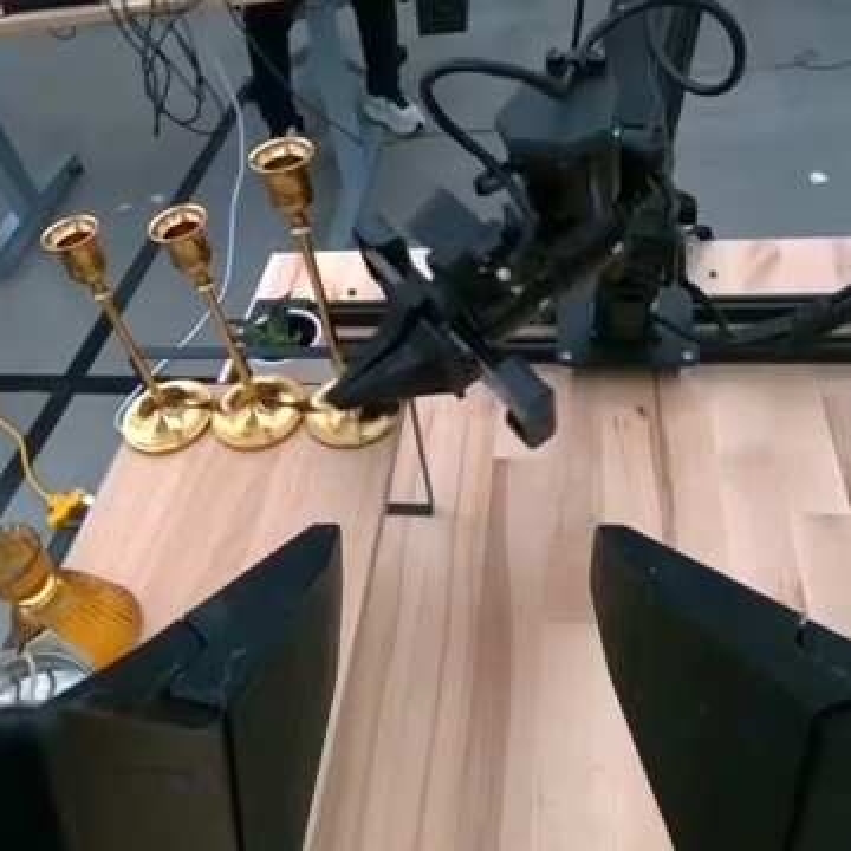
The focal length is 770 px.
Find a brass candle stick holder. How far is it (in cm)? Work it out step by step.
Position in the image: (346, 429)
Opposite edges: (265, 144), (362, 446)
Size in pixels = √((362 - 265)² + (446 - 144)²) = 317 px
Real size ≈ 19.5 cm
Depth = focal length × real size / size in pixels = 770 × 19.5 / 317 = 47.4 cm
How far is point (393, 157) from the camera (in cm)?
271.1
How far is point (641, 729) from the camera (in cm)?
8.9
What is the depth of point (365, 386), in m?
0.46
